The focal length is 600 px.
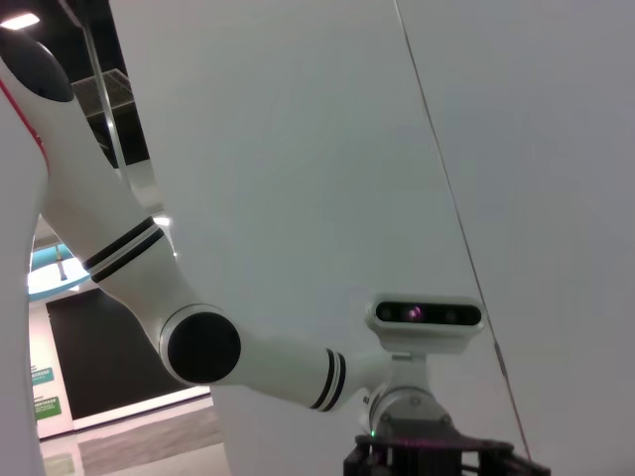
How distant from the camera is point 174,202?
2.618ft

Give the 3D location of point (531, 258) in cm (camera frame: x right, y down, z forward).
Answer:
(23.8, 2.2, 69.5)

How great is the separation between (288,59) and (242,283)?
11.48 inches

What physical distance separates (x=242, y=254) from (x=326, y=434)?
9.79 inches

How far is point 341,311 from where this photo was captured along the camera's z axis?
0.744 meters

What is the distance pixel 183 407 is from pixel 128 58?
154.12 inches

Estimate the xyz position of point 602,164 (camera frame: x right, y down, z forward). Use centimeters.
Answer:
(31.1, -8.4, 67.7)

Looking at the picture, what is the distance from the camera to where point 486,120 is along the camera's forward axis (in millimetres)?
708

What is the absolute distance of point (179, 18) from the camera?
2.632ft

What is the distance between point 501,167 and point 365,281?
0.688ft

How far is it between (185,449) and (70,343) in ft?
4.603

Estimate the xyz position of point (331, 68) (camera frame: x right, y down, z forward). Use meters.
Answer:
(0.010, -0.214, 0.754)

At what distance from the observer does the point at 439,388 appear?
0.704m

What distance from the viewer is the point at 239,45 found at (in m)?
0.783

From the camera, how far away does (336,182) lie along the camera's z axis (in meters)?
0.750

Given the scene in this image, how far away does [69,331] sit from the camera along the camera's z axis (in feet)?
14.974

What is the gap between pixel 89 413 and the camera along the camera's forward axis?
178.22 inches

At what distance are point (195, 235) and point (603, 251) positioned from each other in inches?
19.46
